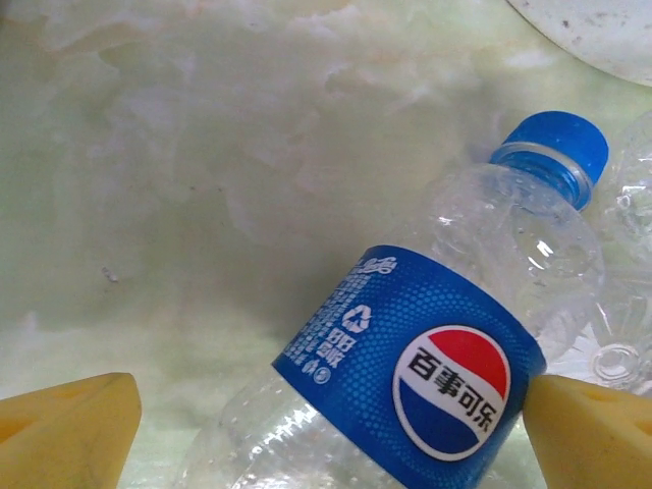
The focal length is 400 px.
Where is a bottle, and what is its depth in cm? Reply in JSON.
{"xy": [397, 389], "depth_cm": 7.9}
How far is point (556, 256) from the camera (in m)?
0.10
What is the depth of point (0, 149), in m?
0.12
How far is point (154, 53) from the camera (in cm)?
12.5
